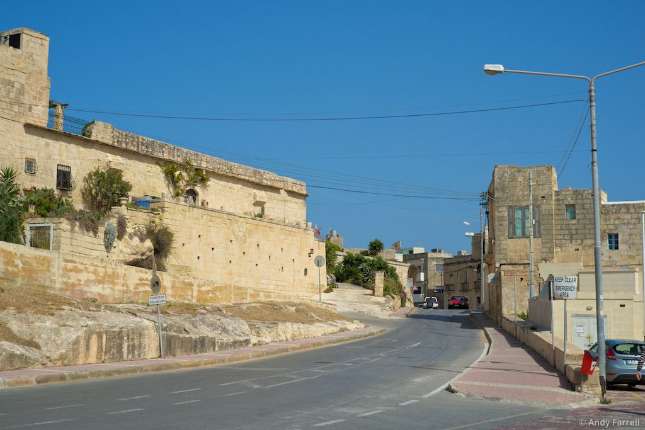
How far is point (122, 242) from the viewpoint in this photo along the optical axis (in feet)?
104

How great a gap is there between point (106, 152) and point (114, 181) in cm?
161

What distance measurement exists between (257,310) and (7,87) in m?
14.9

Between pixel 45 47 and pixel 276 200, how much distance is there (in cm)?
2040

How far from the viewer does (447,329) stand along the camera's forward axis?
128 feet

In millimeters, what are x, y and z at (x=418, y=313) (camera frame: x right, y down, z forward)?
(7590, 7765, 56531)

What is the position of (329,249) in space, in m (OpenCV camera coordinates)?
(0.62, 2.94, 60.75)

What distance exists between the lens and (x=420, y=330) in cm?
3803

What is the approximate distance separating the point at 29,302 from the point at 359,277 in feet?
137

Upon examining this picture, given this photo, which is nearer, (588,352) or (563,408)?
(563,408)

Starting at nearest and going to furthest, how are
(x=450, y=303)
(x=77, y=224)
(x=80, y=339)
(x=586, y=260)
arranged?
1. (x=80, y=339)
2. (x=77, y=224)
3. (x=586, y=260)
4. (x=450, y=303)

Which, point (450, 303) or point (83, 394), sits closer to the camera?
point (83, 394)

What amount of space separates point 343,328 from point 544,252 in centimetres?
1644

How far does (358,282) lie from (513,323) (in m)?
28.1

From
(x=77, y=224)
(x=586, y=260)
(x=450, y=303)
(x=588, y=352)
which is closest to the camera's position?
(x=588, y=352)

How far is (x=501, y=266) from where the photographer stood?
42.9 m

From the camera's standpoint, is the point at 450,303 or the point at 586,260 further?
the point at 450,303

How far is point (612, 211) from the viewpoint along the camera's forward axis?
44562mm

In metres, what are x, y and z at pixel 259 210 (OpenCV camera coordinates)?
(-4.23, -0.30, 48.25)

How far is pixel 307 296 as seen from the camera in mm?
46625

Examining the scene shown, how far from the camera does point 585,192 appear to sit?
44.8m

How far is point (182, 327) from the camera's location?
24.6m

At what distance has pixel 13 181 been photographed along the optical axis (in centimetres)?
3097
